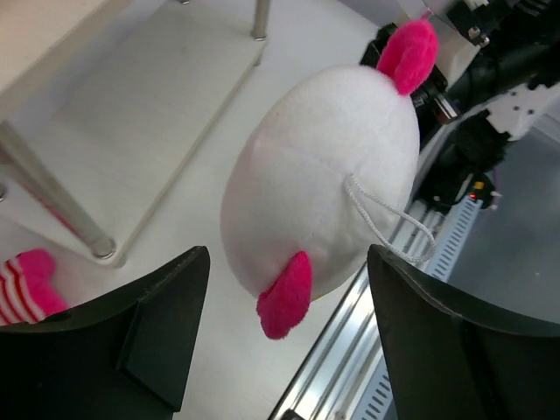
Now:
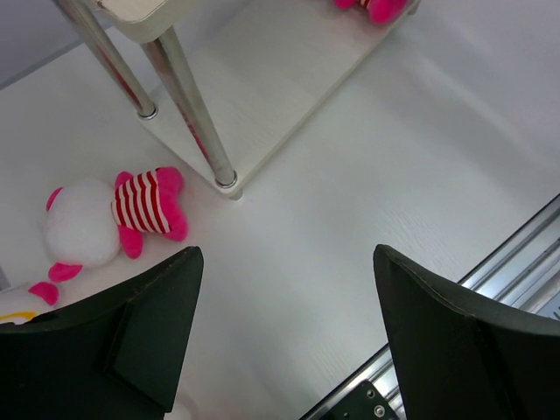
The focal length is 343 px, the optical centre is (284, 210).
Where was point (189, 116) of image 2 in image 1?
[44, 199]
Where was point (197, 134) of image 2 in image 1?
[58, 214]
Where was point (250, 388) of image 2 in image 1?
out of view
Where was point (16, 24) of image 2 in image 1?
out of view
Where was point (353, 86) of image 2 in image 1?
[216, 135]
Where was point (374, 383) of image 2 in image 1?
[296, 410]
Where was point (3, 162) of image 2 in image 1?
out of view
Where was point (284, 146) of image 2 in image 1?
[161, 202]
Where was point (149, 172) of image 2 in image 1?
[8, 261]
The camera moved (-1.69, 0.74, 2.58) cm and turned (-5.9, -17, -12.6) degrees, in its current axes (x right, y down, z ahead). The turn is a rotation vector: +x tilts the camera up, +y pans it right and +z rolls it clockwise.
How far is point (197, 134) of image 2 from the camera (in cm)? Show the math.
In image 1: (58, 214)
Lens distortion: small
Without the rotation = (58, 214) rotated by (5.9, 17, 12.6) degrees = (189, 147)
Shift in y = 147 − 134 = 13 px
Pixels from centre = 147 − 210 = -63 px
Depth = (focal length × move down − pixels from centre × move ahead) ÷ shift = (343 × 0.74 − (-63) × 2.58) ÷ 13 = (253.82 − (-162.54)) ÷ 13 = 416.36 ÷ 13 = 32.0 cm
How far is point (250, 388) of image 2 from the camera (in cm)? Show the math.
In image 1: out of view, so can't triangulate
Depth by eye ≈ 44.2 cm
